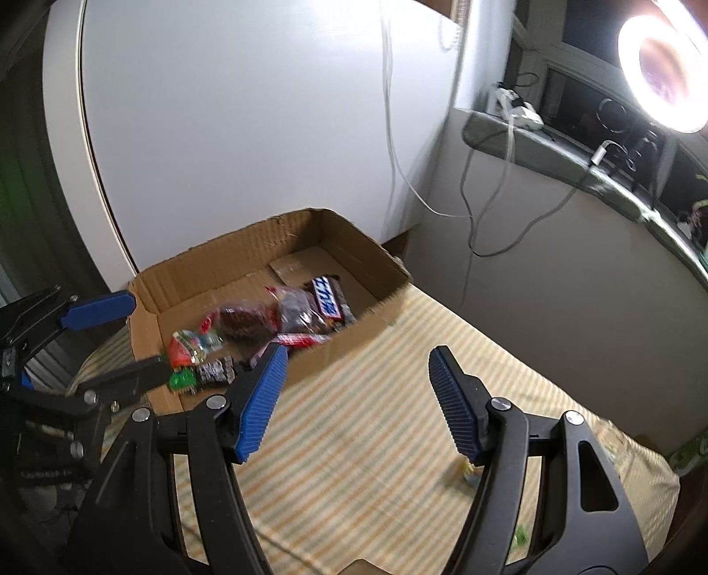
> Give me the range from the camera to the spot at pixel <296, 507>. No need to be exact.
Around 151 millimeters.
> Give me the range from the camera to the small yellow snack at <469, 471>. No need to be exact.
Around 168 millimeters.
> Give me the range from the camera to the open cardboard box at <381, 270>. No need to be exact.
Around 294 millimeters.
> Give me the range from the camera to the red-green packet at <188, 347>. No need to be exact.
Around 215 millimeters.
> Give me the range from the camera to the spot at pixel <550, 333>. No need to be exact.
Around 524 millimeters.
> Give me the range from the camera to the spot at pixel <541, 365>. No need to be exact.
Around 564 millimeters.
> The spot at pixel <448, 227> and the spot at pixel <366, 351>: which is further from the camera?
I'd go with the spot at pixel <448, 227>.
